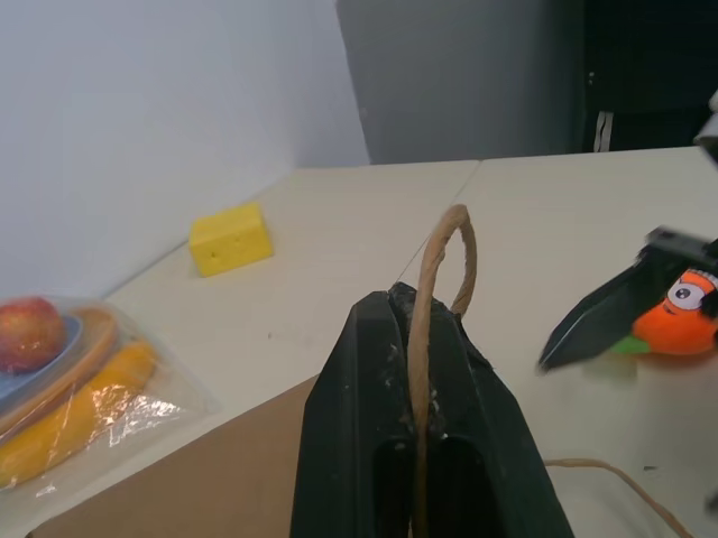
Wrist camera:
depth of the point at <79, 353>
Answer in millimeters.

It's roughly 389 millimeters from the lens.

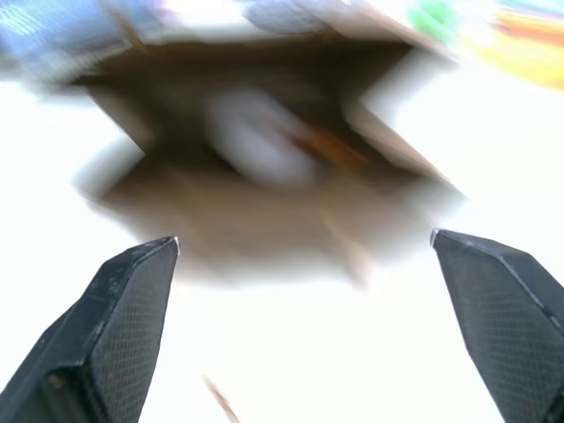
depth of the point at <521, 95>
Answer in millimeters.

It's roughly 415 millimeters from the lens.

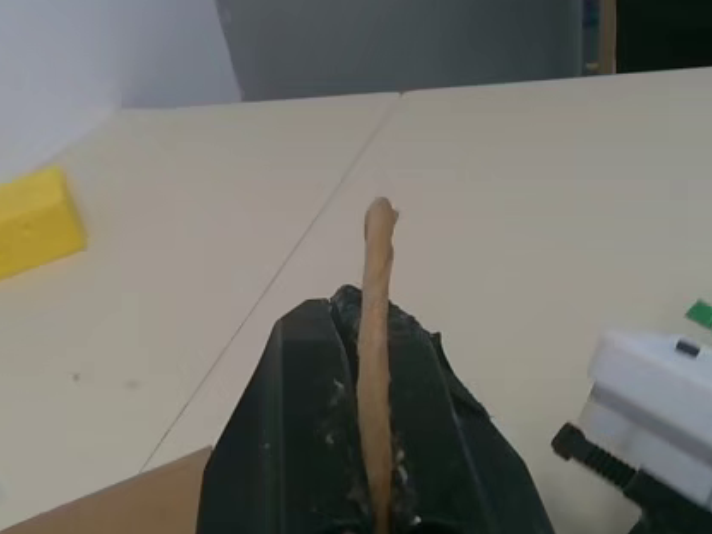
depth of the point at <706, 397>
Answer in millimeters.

It's roughly 151 millimeters from the lens.

